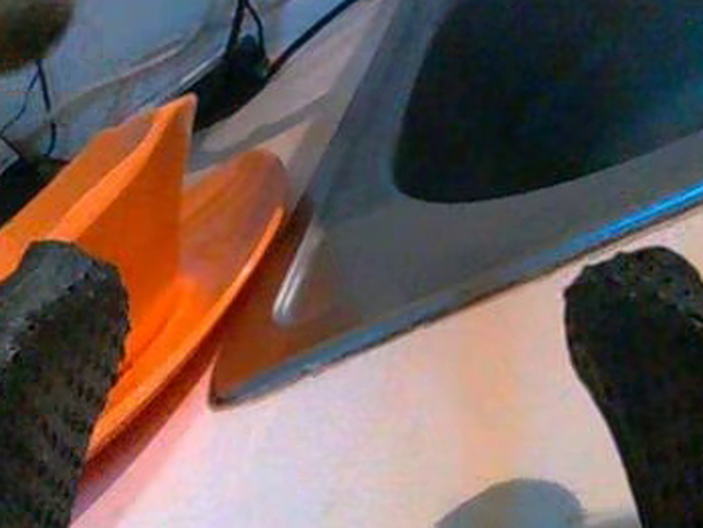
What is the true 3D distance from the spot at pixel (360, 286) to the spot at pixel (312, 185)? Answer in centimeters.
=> Approximately 10.9 cm.
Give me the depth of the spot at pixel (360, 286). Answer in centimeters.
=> 22.6 cm from the camera.
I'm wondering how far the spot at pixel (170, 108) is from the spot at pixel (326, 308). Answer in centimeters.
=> It comes to 8.4 cm.
